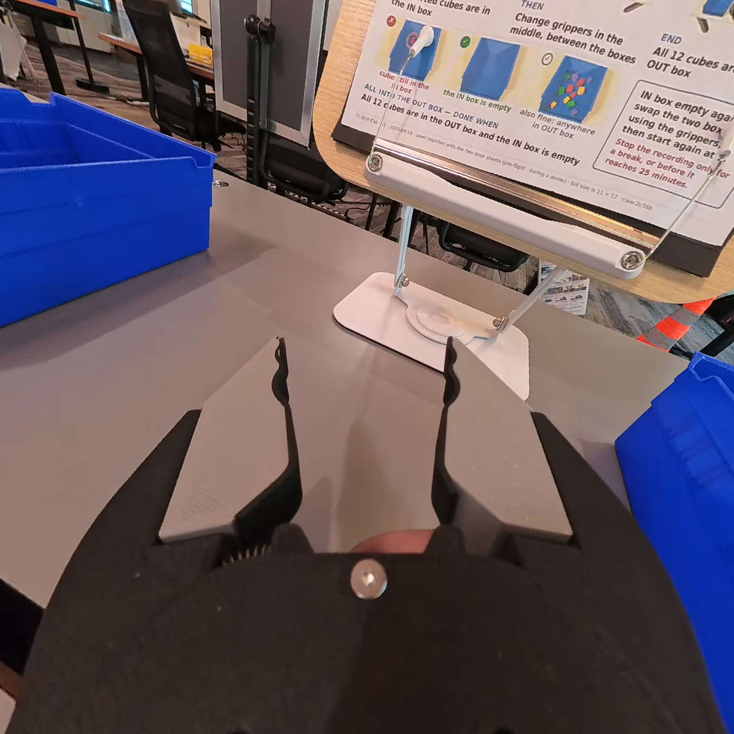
Okay, how far behind point column 686, row 549 does point column 92, row 313 sit (metres)? Number only. 0.069
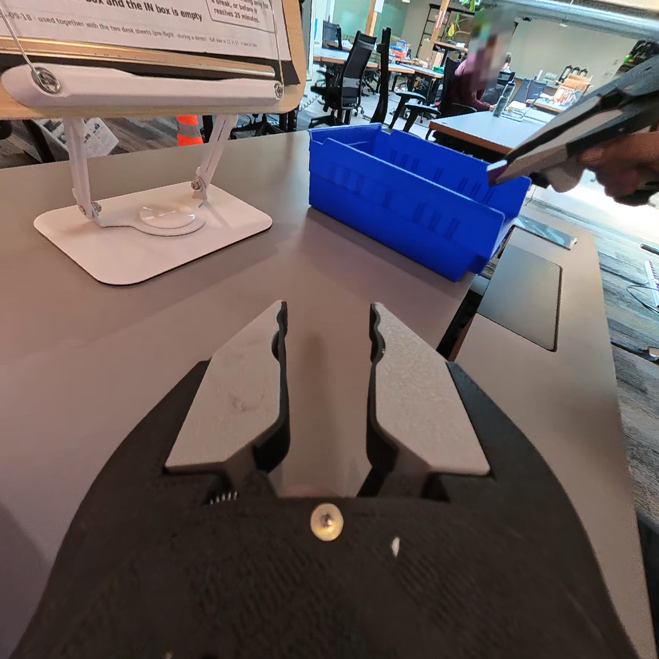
Okay, how far behind point column 596, row 395 does point column 368, row 117 sit (metres)? Number only. 4.512
